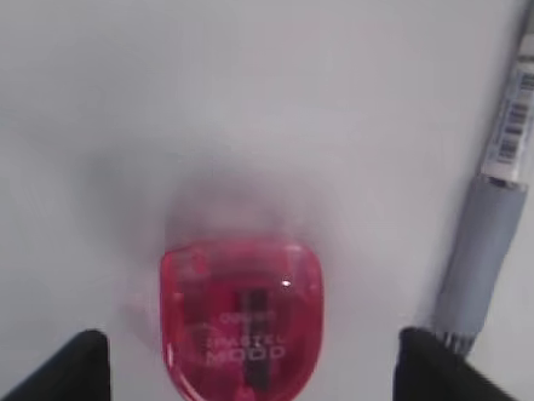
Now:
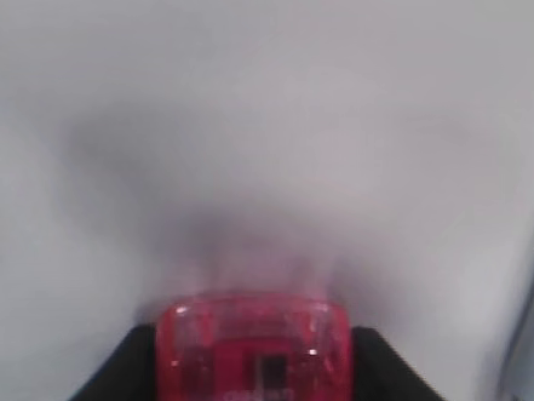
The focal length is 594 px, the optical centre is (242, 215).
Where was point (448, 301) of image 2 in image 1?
[392, 250]
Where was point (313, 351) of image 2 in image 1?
[288, 283]
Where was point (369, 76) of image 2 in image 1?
[321, 68]
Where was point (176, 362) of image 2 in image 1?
[176, 294]
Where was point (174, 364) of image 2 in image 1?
[175, 294]
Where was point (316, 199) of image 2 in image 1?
[283, 168]
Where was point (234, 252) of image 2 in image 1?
[218, 214]
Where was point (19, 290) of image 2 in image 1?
[42, 249]
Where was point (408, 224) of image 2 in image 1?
[357, 187]
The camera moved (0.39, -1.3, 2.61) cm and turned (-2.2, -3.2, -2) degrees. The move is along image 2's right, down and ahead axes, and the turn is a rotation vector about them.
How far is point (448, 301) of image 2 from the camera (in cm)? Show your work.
Same point in image 1: (392, 250)
Lens distortion: small
Corrected for the turn = (392, 250) rotated by (2.2, 3.2, 2) degrees = (427, 233)
Parallax in y = 233 - 301 = -68 px
Pixels from centre = 233 - 215 = 18 px
Depth = (focal length * move down - pixels from centre * move ahead) / parallax = (594 * (-1.3) - 18 * 2.61) / (-68) = (-772.2 - 46.98) / (-68) = -819.18 / (-68) = 12.0 cm
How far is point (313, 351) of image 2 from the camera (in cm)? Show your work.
Same point in image 1: (288, 283)
Lens distortion: small
Corrected for the turn = (288, 283) rotated by (2.2, 3.2, 2) degrees = (319, 262)
Parallax in y = 262 - 351 = -89 px
Pixels from centre = 262 - 215 = 47 px
Depth = (focal length * move down - pixels from centre * move ahead) / parallax = (594 * (-1.3) - 47 * 2.61) / (-89) = (-772.2 - 122.67) / (-89) = -894.87 / (-89) = 10.1 cm
